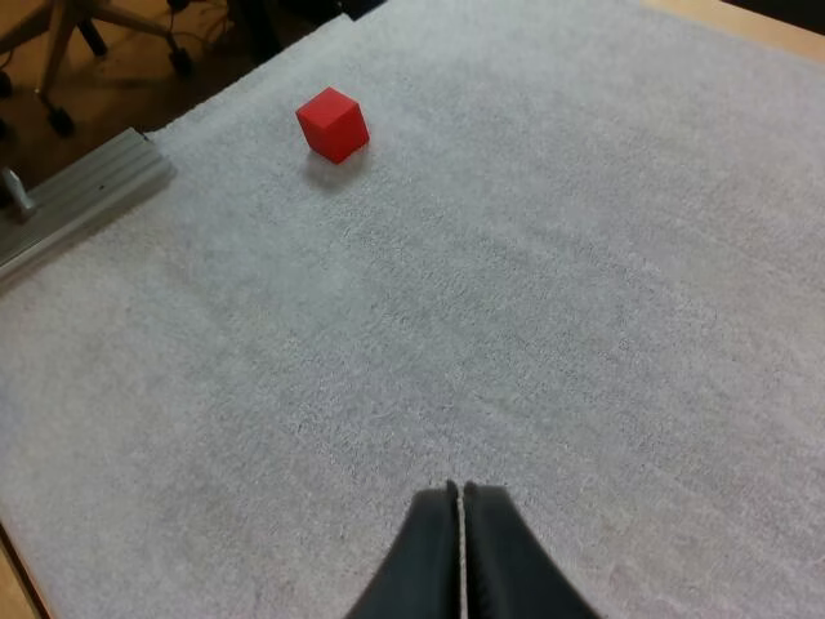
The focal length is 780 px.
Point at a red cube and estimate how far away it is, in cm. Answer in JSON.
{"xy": [330, 119], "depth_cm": 64.0}
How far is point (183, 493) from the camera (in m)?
0.496
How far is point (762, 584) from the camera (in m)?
0.396
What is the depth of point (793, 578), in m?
0.395
